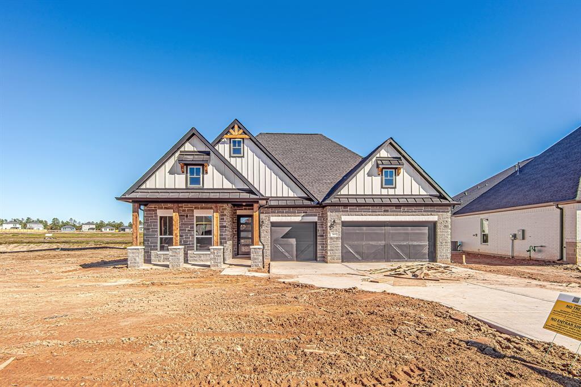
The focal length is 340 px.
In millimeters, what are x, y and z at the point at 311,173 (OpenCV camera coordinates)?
(1358, -1303, 21453)

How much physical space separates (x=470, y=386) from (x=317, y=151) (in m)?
19.6

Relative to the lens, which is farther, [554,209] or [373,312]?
[554,209]

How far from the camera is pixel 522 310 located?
308 inches

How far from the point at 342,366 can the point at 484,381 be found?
5.98 feet

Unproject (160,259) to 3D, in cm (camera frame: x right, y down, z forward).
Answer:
(-629, 322, 1631)

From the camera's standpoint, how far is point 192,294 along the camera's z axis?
32.0 ft

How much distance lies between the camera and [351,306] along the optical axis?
819 cm

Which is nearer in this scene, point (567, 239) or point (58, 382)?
point (58, 382)

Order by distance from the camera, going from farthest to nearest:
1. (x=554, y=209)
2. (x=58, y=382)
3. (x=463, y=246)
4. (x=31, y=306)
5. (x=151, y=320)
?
(x=463, y=246), (x=554, y=209), (x=31, y=306), (x=151, y=320), (x=58, y=382)

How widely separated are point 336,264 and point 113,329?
469 inches

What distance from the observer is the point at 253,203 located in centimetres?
1647

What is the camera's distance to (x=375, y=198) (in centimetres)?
1806

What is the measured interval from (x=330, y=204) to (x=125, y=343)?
1284 cm

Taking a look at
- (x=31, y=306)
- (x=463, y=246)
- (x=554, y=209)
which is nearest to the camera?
(x=31, y=306)

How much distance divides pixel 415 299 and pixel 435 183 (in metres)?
11.0

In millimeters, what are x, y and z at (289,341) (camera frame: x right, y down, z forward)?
(-24, 2556, 5781)

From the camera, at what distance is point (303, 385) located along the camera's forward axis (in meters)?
4.27

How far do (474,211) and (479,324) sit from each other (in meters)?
21.0

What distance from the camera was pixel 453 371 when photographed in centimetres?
460

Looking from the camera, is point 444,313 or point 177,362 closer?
point 177,362

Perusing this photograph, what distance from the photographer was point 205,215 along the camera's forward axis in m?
17.0

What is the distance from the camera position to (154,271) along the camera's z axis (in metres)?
14.4
